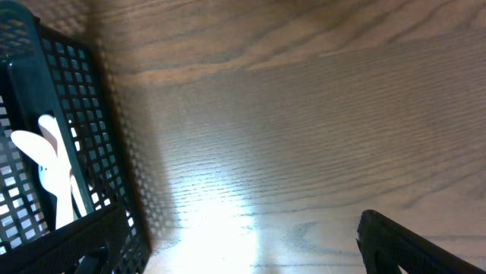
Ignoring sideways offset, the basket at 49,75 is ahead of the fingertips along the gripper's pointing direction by 4.5 in.
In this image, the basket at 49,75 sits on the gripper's left.
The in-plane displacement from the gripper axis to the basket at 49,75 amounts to 5.7 in left and 1.4 in up.
